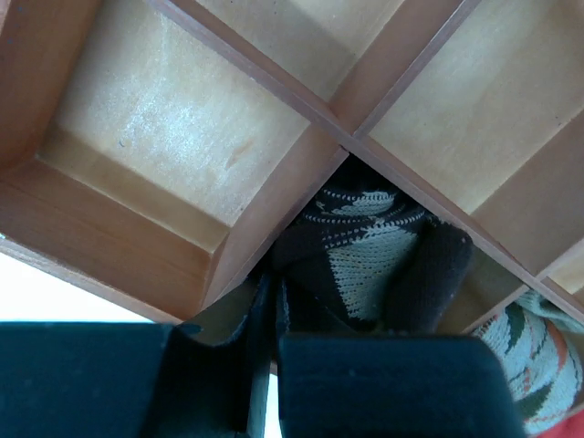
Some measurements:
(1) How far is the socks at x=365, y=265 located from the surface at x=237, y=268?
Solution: 43 mm
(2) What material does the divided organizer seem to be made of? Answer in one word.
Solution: wood
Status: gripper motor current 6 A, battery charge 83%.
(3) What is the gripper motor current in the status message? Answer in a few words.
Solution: 6 A
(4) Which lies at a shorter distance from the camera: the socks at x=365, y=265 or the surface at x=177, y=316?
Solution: The socks at x=365, y=265
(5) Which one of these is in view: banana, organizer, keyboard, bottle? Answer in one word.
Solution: organizer
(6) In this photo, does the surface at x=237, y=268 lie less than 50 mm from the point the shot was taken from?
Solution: No
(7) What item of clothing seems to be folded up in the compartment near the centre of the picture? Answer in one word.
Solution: sock
